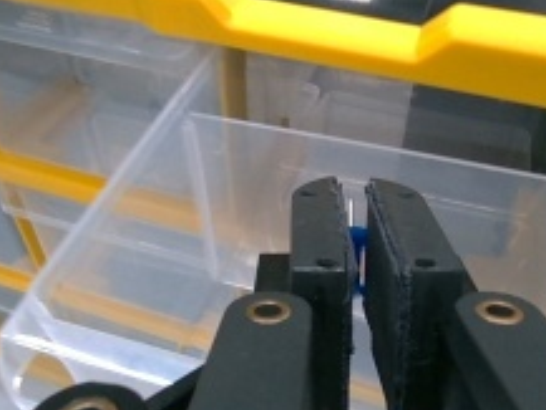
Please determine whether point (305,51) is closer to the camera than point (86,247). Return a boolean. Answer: false
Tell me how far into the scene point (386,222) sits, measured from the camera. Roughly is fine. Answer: 9cm
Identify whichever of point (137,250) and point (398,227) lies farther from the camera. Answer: point (137,250)
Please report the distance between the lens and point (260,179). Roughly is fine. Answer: 16cm
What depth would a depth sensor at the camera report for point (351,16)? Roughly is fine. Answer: 15cm
